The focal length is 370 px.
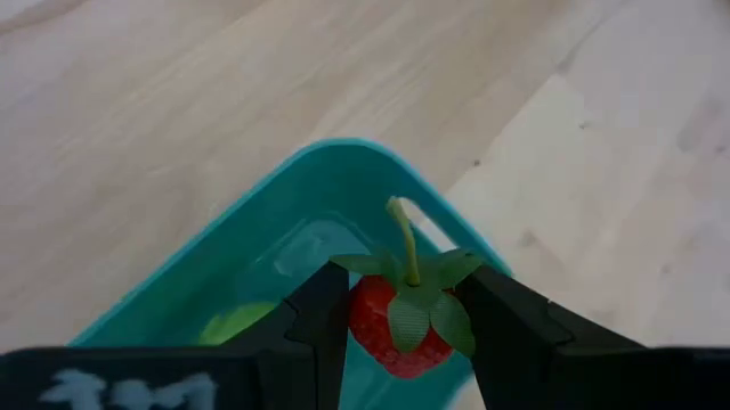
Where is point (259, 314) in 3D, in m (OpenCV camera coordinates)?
(-0.045, 0.045, 0.155)

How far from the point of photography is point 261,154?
17.6 cm

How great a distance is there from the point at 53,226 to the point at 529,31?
0.278m

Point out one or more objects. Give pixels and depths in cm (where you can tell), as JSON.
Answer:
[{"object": "lime-green fruit", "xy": [236, 322]}, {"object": "red strawberry", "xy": [394, 321], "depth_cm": 9.1}]

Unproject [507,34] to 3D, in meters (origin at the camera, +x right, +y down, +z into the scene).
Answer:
(0.088, -0.110, 0.233)

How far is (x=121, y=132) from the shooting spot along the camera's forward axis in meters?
0.162

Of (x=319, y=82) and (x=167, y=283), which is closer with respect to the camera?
(x=167, y=283)

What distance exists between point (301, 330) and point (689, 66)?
0.351 metres

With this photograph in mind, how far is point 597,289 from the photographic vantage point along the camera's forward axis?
0.208 m

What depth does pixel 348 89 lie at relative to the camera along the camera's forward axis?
195 mm

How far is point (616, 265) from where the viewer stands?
21.6 centimetres

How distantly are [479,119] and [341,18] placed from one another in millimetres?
96

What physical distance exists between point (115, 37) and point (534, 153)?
22.6cm

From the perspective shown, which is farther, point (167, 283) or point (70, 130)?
point (70, 130)

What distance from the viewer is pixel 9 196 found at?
146mm

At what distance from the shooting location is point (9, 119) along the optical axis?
0.499 ft

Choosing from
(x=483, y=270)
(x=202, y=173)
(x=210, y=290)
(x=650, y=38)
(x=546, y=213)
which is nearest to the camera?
(x=483, y=270)

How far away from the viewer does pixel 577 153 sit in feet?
0.743
